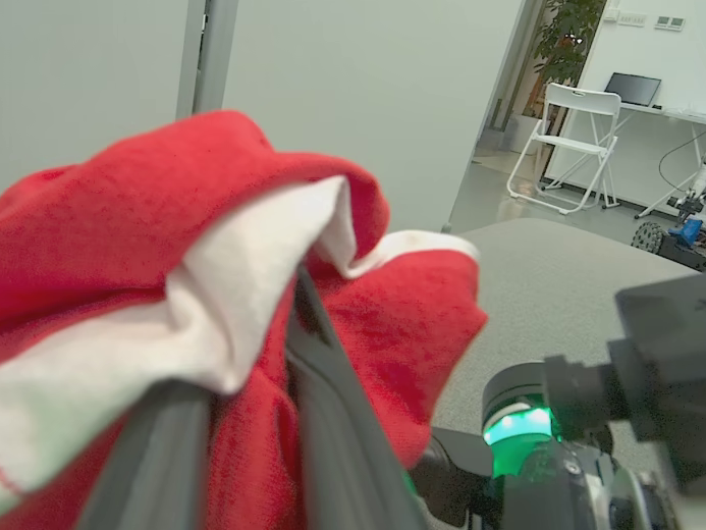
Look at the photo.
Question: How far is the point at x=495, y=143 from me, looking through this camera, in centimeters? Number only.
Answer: 485.7

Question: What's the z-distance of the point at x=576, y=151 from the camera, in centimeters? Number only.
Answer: 366.3

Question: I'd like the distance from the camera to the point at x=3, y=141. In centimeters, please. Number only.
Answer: 49.4

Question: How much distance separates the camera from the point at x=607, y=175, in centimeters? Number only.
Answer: 391.1

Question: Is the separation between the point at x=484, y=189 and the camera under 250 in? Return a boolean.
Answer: true

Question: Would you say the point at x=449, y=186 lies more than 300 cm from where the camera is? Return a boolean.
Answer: false

